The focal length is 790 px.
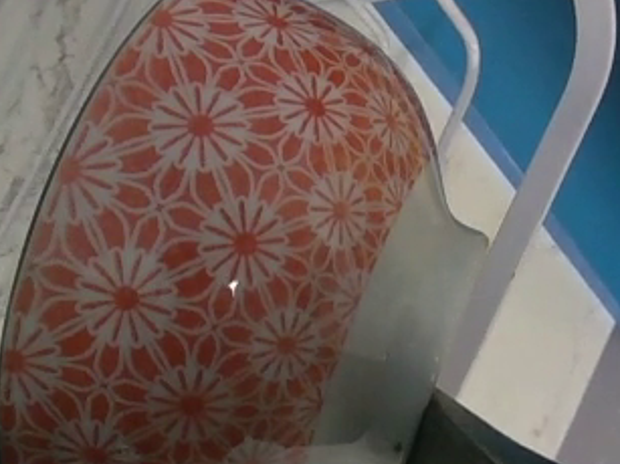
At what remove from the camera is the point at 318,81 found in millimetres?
116

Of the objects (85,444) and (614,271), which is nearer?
(85,444)

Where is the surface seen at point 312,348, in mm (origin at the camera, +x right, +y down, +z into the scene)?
(0, 16, 109)

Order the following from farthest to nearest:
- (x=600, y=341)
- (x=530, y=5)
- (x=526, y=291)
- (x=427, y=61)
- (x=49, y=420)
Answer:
(x=600, y=341) → (x=526, y=291) → (x=530, y=5) → (x=427, y=61) → (x=49, y=420)

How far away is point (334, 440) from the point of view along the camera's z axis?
0.382ft

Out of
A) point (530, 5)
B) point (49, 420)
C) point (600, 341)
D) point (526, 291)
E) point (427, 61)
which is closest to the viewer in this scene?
point (49, 420)

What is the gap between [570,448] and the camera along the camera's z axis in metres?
0.579

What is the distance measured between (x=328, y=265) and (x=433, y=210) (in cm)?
2.3

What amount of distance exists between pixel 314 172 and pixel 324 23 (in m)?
0.032

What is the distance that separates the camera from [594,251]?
0.479 meters

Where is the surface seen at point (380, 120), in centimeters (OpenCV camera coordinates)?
(1.0, -1.6, 11.9)

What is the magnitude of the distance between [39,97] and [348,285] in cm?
15.4

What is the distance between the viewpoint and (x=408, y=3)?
327mm

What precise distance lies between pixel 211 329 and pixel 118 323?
12 mm

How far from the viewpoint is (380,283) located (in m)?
0.114

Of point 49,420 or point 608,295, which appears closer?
point 49,420

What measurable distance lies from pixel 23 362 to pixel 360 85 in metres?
0.063

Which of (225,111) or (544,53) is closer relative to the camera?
(225,111)

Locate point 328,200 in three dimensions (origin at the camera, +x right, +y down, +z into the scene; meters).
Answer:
(0.002, -0.004, 0.109)

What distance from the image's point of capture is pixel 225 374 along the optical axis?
0.103m

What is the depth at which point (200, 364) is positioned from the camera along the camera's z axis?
0.335ft

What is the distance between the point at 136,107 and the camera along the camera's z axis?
10.6 centimetres

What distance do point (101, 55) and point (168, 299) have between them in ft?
0.531
